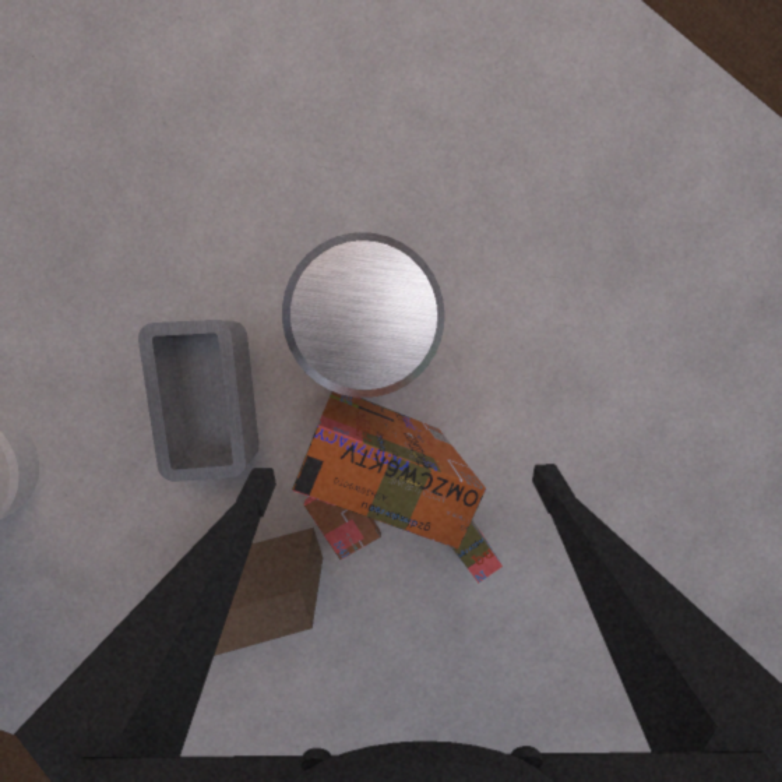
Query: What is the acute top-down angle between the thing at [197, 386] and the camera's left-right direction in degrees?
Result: roughly 87 deg
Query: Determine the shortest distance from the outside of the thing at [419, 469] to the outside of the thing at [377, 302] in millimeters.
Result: roughly 17mm
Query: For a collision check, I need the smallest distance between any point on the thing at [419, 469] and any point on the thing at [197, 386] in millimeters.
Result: roughly 42mm
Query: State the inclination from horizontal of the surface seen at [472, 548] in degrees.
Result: roughly 0 deg
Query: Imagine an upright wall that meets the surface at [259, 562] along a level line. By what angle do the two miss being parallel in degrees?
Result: roughly 0 deg
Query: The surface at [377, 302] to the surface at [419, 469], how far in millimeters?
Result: roughly 76mm
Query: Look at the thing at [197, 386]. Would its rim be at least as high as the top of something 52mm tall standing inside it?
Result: nope
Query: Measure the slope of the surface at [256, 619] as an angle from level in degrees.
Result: roughly 0 deg
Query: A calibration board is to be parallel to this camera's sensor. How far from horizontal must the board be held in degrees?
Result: roughly 10 deg
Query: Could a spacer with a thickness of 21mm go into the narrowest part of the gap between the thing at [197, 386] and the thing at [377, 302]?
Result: yep
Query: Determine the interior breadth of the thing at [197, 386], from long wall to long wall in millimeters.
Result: roughly 38mm
